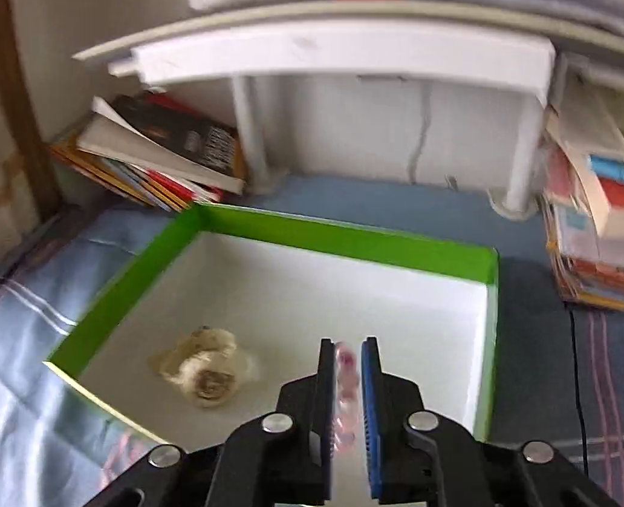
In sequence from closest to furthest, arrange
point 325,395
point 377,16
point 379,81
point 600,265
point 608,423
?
1. point 325,395
2. point 377,16
3. point 608,423
4. point 600,265
5. point 379,81

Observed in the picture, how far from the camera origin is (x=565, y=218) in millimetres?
254

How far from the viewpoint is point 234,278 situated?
347 mm

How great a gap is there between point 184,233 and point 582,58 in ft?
1.11

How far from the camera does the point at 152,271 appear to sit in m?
0.31

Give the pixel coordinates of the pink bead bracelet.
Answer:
(346,395)

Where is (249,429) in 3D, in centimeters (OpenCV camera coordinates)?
(-1.5, 4.0, 7.7)

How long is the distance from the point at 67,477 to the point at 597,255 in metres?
0.45

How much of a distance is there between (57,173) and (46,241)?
0.10 m

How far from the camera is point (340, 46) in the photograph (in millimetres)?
166

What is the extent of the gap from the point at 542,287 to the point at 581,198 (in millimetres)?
96

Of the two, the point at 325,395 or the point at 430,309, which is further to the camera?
the point at 430,309

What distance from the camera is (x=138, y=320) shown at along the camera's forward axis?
0.29 meters

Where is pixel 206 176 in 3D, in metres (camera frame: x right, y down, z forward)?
(-0.130, -0.093, 0.435)

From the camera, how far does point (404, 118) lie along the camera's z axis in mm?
459

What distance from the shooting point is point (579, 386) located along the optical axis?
22.0 centimetres

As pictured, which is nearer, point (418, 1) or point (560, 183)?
point (418, 1)

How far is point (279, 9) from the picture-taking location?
171mm
